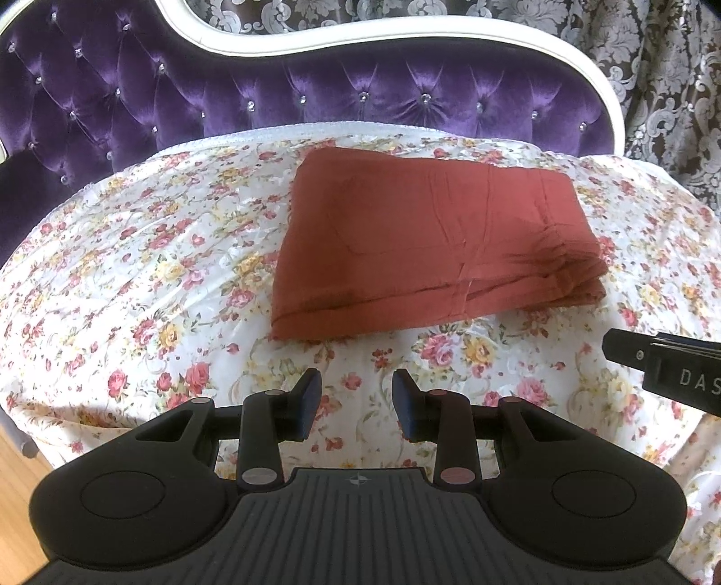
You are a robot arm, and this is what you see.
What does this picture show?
A robot gripper faces a bed with a floral sheet and a purple tufted headboard, with a folded rust-red garment lying on the sheet.

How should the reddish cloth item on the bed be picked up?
Pinch a folded edge gently and lift slowly so it stays folded.

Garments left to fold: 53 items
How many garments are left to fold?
There are 53 items left to fold.

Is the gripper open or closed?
It is open.

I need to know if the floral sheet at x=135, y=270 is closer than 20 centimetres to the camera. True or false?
false

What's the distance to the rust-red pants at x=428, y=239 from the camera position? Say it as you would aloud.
twenty-nine centimetres

